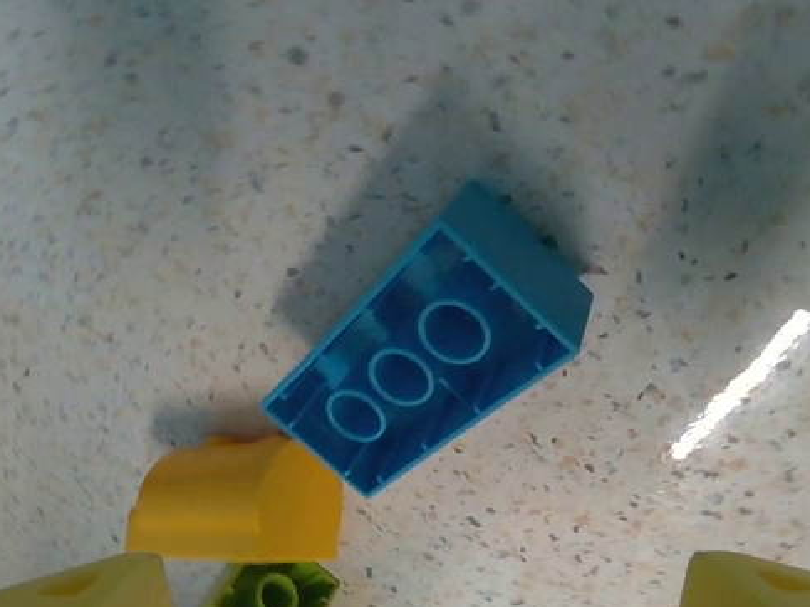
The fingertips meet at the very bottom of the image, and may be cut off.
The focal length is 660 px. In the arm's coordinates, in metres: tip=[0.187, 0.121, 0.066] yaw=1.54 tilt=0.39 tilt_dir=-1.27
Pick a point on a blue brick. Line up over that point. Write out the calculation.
Blue brick: pixel (430, 342)
Where the gripper would land: (492, 431)
Gap right in the picture ≈ -0.012 m
Gap up in the picture ≈ 0.016 m
Picture right, in the arm's axes = (cos(yaw), sin(yaw)) = (cos(1.54), sin(1.54)) = (0.031, 1.000)
Picture up, in the arm's axes = (-sin(yaw), cos(yaw)) = (-1.000, 0.031)
Move = gap right · picture right + gap up · picture up = -0.012 · (0.031, 1.000) + 0.016 · (-1.000, 0.031) = (-0.016, -0.012) m
Target = tip + move = (0.187, 0.121) + (-0.016, -0.012) = (0.171, 0.109) m
Length of the move = √((-0.016)² + (-0.012)²) = 0.02000 m
Already lined up (within 0.02 m)? 0.02000 ≥ 0.02, so no
